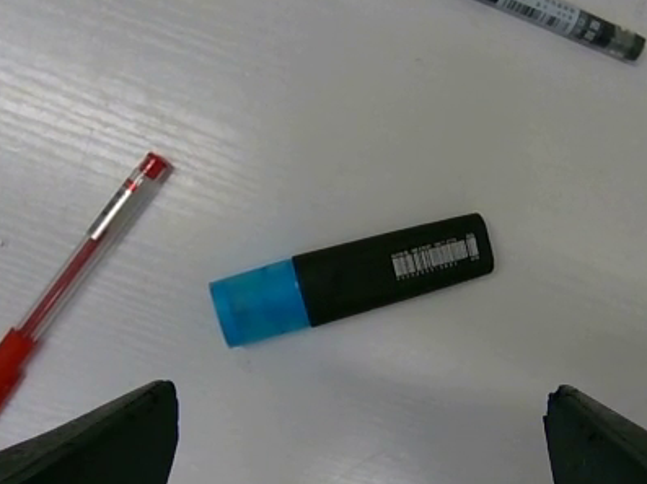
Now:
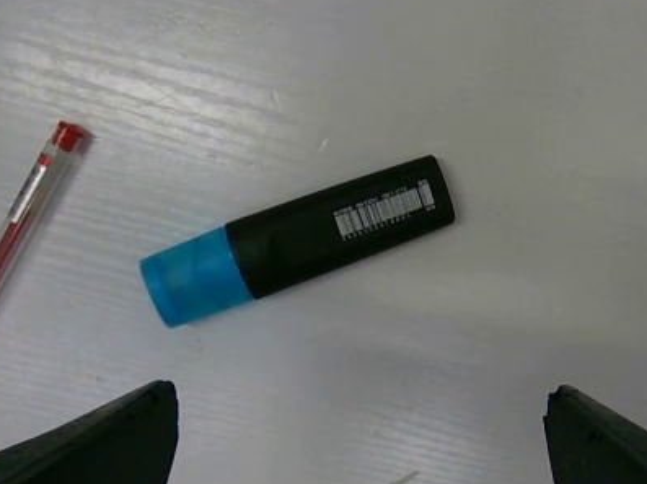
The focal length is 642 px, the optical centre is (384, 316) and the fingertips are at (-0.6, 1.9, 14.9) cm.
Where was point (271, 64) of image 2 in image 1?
[343, 124]
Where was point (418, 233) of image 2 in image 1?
[460, 280]
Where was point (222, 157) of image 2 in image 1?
[290, 199]
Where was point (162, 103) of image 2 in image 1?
[242, 145]
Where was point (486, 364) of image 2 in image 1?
[504, 399]
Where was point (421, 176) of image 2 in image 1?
[469, 230]
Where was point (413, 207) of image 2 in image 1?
[459, 256]
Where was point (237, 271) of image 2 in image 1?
[300, 299]
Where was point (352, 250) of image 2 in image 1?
[403, 289]
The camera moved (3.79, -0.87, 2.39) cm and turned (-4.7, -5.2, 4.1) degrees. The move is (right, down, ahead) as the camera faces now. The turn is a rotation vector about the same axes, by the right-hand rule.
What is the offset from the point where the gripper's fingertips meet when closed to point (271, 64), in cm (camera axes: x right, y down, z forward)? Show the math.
Same point in image 1: (343, 124)
Lens distortion: small
Corrected for the turn = (343, 124) rotated by (4.7, 5.2, -4.1) degrees = (385, 67)
Shift in x = 385 − 271 = 114 px
Pixels from centre = 385 − 384 = 1 px
Depth = (focal length × move right − pixels from centre × move ahead) ÷ shift = (642 × 3.79 − 1 × 2.39) ÷ 114 = (2433.18 − 2.39) ÷ 114 = 2430.79 ÷ 114 = 21.3 cm
Right of the camera = (x − centre x) × depth ÷ focal length = (271 − 384) × 21.3 ÷ 642 = -3.7 cm
Down from the camera = (y − centre y) × depth ÷ focal length = (64 − 316) × 21.3 ÷ 642 = -8.4 cm
From the fingertips = (right, down, depth) − fingertips = (-3.7, -8.4, 21.3) − (-0.6, 1.9, 14.9) = (-3.1, -10.3, 6.4) cm
Between the fingers? no
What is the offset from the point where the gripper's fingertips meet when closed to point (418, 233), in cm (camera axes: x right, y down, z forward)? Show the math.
Same point in image 1: (460, 280)
Lens distortion: small
Corrected for the turn = (460, 280) rotated by (4.7, 5.2, -4.1) degrees = (516, 218)
Shift in x = 516 − 418 = 98 px
Pixels from centre = 516 − 384 = 132 px
Depth = (focal length × move right − pixels from centre × move ahead) ÷ shift = (642 × 3.79 − 132 × 2.39) ÷ 98 = (2433.18 − 315.48) ÷ 98 = 2117.7 ÷ 98 = 21.6 cm
Right of the camera = (x − centre x) × depth ÷ focal length = (418 − 384) × 21.6 ÷ 642 = 1.1 cm
Down from the camera = (y − centre y) × depth ÷ focal length = (233 − 316) × 21.6 ÷ 642 = -2.8 cm
From the fingertips = (right, down, depth) − fingertips = (1.1, -2.8, 21.6) − (-0.6, 1.9, 14.9) = (1.7, -4.7, 6.7) cm
Between the fingers? no
